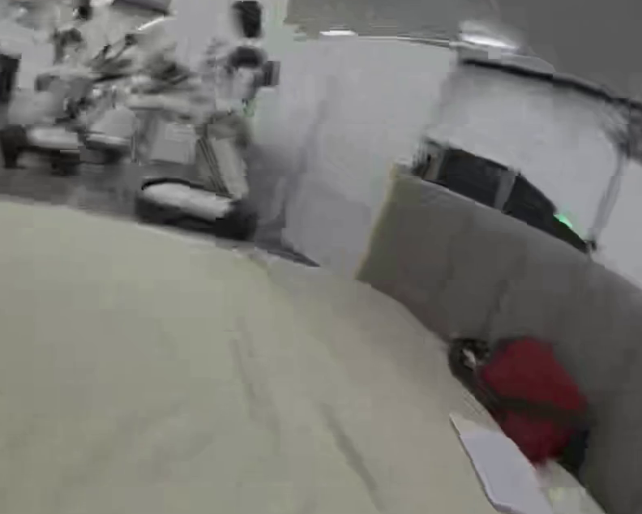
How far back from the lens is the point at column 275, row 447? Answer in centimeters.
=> 41.3
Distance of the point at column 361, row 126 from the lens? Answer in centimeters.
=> 332.4
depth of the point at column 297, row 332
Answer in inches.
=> 29.5
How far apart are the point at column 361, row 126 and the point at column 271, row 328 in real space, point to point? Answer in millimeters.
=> 2843
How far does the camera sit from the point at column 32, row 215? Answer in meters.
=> 0.765
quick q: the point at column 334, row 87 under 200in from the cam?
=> Yes
